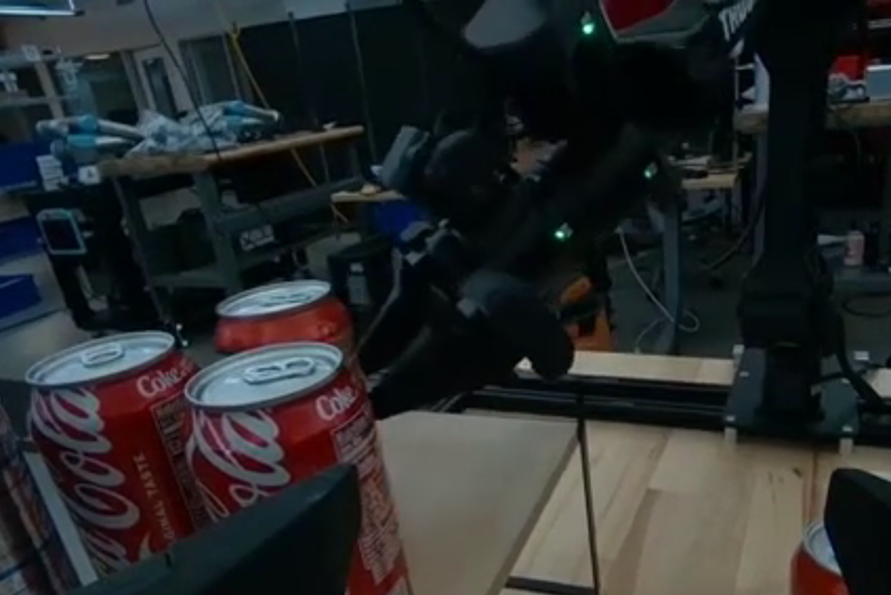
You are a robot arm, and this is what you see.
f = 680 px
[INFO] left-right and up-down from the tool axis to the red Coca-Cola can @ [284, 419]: left 0.10 m, down 0.03 m
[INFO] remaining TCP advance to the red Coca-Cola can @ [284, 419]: 0.11 m
